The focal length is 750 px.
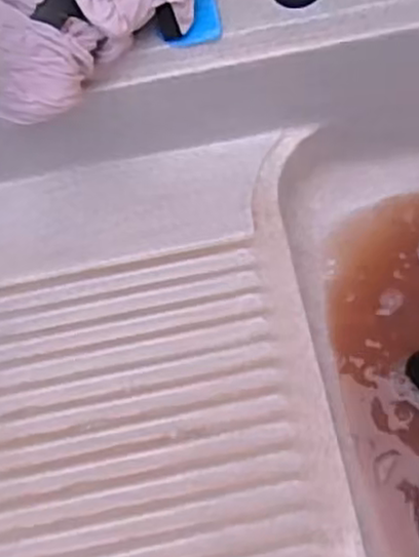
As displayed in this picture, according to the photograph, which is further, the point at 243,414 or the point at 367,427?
the point at 367,427

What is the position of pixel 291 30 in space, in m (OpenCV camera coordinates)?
(0.053, -0.160, 0.475)

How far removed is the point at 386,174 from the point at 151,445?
1.022 feet

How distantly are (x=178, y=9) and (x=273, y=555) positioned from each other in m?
0.323

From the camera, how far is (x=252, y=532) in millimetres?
424

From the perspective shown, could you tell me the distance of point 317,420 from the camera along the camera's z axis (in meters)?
0.458

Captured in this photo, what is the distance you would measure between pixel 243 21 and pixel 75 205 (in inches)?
6.94

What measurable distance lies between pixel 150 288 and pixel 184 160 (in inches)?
4.12

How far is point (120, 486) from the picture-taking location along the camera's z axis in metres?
0.449

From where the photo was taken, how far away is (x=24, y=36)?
411mm

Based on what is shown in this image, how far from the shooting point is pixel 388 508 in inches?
21.12

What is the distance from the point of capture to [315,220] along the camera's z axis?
61.1 cm

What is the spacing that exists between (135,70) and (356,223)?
236 millimetres

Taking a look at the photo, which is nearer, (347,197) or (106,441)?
(106,441)

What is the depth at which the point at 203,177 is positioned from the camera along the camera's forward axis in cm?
54.6

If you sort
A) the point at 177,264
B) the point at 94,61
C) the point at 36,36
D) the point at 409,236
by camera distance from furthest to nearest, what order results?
the point at 409,236
the point at 177,264
the point at 94,61
the point at 36,36

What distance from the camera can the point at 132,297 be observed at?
51.2 cm

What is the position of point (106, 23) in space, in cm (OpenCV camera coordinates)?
(-5.8, -14.4, 42.4)

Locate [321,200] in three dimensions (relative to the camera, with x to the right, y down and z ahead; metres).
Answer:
(0.093, -0.064, 0.611)

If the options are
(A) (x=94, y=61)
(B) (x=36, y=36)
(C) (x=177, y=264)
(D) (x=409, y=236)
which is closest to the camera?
(B) (x=36, y=36)

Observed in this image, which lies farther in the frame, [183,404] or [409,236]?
[409,236]

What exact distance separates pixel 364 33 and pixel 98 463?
320mm

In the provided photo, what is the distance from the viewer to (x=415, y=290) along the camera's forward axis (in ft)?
1.951
